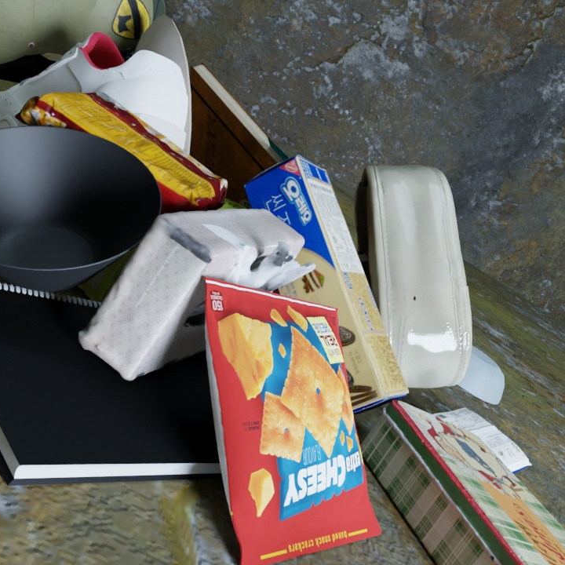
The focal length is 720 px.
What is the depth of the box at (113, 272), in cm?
60.0
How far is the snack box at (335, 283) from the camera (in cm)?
57.8
